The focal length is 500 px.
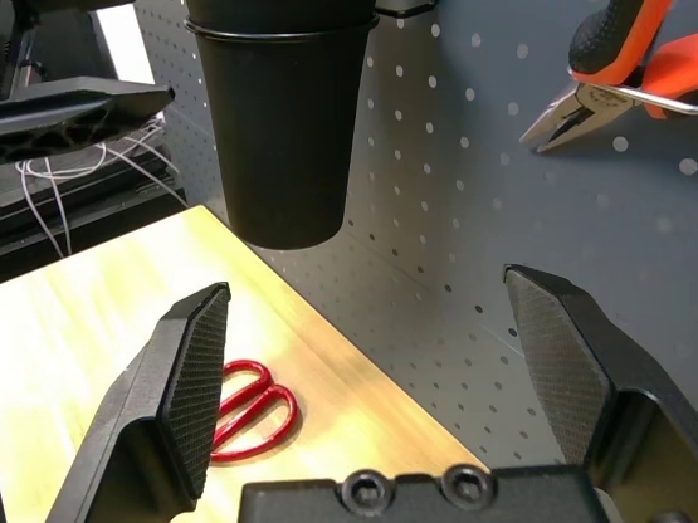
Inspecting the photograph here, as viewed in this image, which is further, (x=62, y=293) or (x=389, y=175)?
(x=62, y=293)

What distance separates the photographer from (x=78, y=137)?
19.1cm

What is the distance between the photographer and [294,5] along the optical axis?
6.84 inches

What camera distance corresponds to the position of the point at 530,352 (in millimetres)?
115

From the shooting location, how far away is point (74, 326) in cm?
47.7

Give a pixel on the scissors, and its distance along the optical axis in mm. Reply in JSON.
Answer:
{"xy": [260, 402], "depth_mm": 398}

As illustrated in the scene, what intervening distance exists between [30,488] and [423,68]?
0.387 metres

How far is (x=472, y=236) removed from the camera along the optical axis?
0.277 m

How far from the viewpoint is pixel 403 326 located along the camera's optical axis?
1.230 feet

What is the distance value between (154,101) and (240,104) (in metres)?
0.035

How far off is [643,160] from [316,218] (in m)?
0.137

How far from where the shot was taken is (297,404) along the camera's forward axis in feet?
1.326

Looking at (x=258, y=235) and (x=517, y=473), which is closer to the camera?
(x=517, y=473)

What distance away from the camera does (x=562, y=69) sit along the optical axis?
196 millimetres

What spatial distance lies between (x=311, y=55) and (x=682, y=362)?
0.205m

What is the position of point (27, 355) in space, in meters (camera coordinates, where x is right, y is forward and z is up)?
(-0.298, 0.448, -0.087)

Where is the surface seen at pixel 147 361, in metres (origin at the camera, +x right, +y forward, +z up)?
(-0.037, 0.091, -0.019)

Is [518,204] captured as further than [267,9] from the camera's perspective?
Yes
